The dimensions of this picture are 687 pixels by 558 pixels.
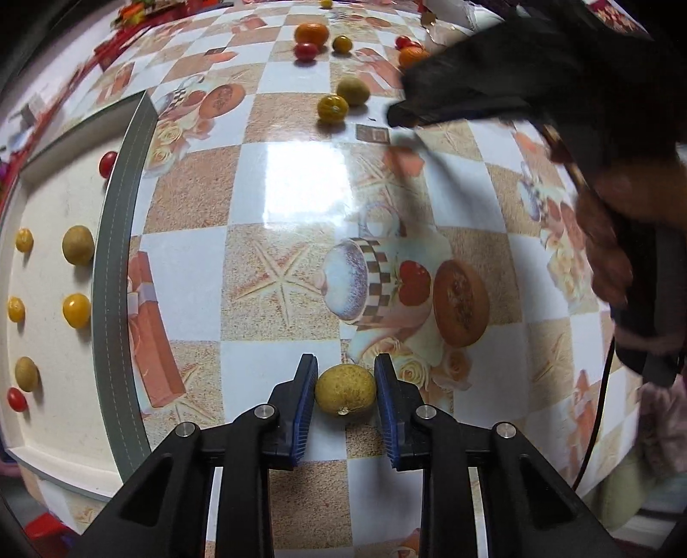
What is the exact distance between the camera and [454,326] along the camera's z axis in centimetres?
14.6

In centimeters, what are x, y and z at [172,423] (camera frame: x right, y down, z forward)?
(-9.8, 7.3, 11.3)

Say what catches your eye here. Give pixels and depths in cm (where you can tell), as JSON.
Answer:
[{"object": "tan-green round fruit", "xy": [344, 389], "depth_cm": 10.0}, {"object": "white tray", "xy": [51, 206]}]

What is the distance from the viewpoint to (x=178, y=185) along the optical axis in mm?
143

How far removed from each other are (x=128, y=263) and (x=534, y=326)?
280mm

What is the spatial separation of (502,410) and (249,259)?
18.1 cm

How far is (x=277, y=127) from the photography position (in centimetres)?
16.2

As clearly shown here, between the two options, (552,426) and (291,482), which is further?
(552,426)

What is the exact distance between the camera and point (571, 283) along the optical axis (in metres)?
0.170

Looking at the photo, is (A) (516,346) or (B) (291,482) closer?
(B) (291,482)

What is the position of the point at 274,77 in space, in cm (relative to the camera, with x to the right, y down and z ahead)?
(-6.6, -19.9, 17.7)

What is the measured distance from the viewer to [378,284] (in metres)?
0.145

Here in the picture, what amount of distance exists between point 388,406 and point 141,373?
139 millimetres

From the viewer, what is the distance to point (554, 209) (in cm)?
18.6

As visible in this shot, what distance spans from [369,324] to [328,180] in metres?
0.092

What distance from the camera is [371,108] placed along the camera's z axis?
0.178 meters

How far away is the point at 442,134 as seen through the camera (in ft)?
0.597

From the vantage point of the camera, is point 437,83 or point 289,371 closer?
point 437,83
